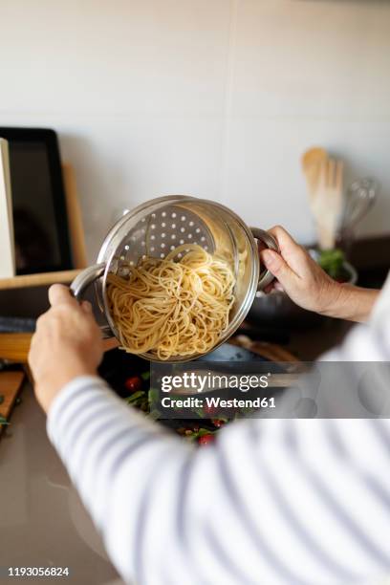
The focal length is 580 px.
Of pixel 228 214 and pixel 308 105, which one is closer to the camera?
pixel 228 214

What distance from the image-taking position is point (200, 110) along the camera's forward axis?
116 cm

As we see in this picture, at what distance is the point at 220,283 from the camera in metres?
0.81

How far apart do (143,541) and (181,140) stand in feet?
2.90

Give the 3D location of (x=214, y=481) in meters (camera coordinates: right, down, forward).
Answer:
(0.01, 0.14, 0.43)

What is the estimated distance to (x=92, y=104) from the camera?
107 centimetres

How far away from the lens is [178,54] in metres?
1.09

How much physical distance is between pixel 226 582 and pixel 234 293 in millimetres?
456

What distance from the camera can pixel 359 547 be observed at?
0.41m

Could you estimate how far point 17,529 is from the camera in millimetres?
777

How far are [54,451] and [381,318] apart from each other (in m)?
0.65

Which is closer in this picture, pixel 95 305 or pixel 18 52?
pixel 18 52

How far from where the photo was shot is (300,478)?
1.33ft

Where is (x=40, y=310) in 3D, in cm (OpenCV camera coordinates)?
(-31, 4, 116)

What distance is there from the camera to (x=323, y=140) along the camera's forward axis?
4.33ft

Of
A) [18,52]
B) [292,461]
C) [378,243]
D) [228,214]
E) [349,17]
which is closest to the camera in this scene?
[292,461]

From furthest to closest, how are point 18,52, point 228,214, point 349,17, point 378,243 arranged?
point 378,243 → point 349,17 → point 18,52 → point 228,214

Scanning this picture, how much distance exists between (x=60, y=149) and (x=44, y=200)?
0.10 meters

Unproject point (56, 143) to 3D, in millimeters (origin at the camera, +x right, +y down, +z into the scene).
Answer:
(-248, -267, 1045)

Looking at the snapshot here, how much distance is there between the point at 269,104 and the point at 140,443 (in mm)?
934

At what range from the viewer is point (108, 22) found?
1021mm

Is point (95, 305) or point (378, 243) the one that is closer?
point (95, 305)

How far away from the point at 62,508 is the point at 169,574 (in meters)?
0.42
